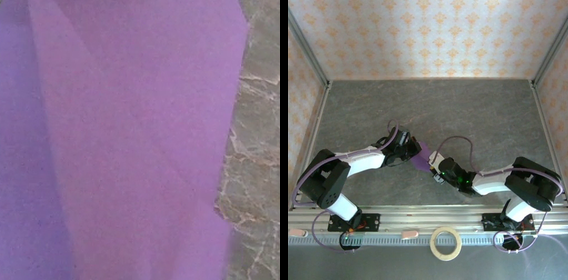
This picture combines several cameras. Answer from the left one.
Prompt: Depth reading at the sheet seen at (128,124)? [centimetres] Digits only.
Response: 10.7

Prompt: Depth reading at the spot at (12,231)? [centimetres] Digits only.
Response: 11.7

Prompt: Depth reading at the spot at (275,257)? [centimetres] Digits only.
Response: 13.8

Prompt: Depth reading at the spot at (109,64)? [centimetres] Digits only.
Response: 10.3

